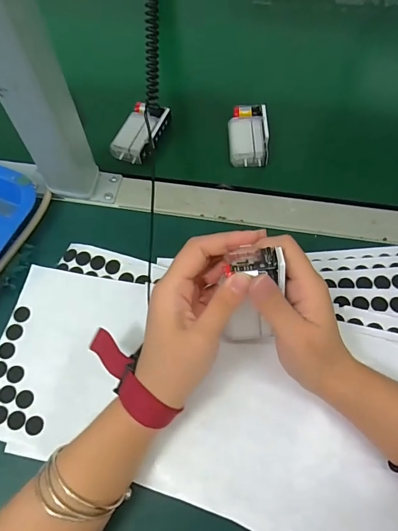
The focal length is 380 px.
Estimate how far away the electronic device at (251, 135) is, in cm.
43.3
